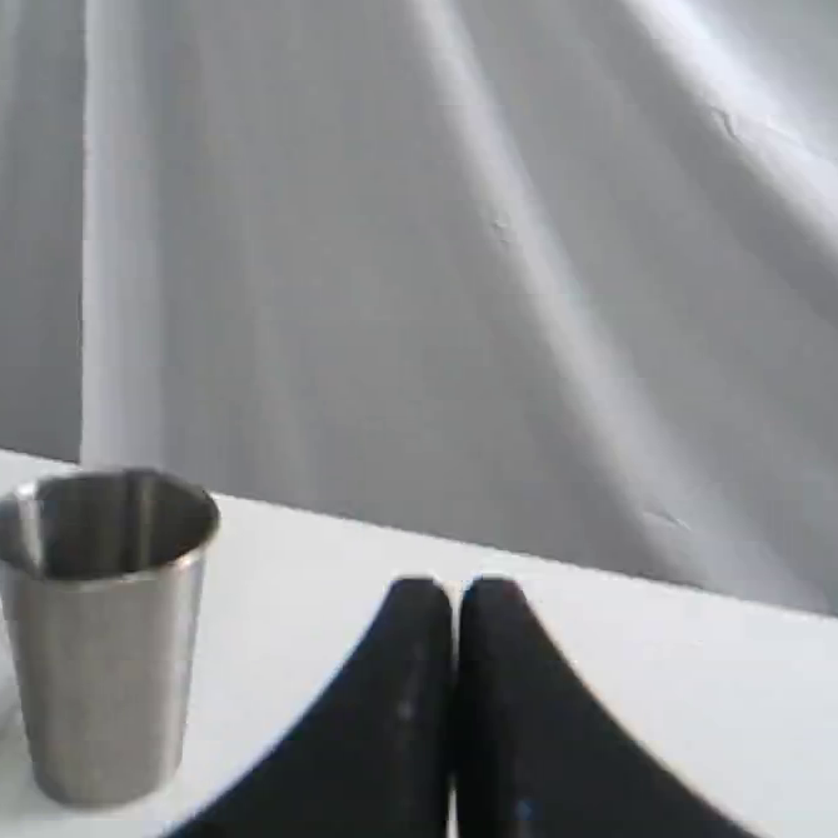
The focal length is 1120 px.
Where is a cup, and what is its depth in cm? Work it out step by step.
Position in the image: (95, 535)
Endpoints: (86, 472), (160, 786)
Span in the image = √((160 - 86)² + (786 - 472)²) = 323 px
Actual span ≈ 13.7 cm
Distance from the camera = focal length · actual span / span in the image = 1120 · 13.7 / 323 = 47.5 cm
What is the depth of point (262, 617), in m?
0.62
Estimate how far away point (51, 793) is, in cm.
47.1
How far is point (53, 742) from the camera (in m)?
0.45
